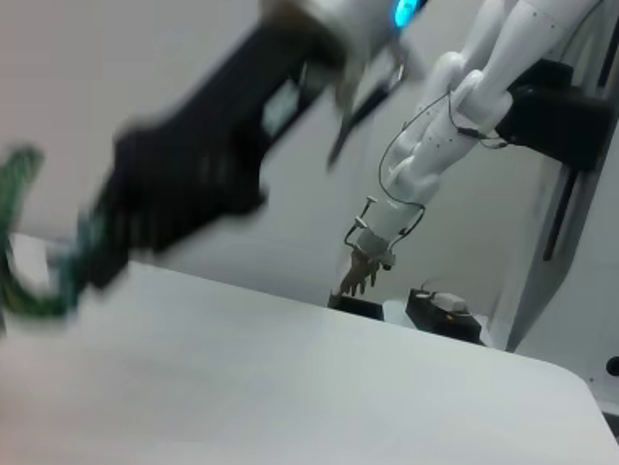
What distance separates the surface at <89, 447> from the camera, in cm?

50.5

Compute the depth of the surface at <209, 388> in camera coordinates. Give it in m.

0.601

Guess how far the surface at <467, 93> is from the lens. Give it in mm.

1899

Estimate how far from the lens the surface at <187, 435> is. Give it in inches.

21.3

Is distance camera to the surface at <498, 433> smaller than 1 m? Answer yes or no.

Yes.

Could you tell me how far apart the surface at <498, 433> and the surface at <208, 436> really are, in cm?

19.6

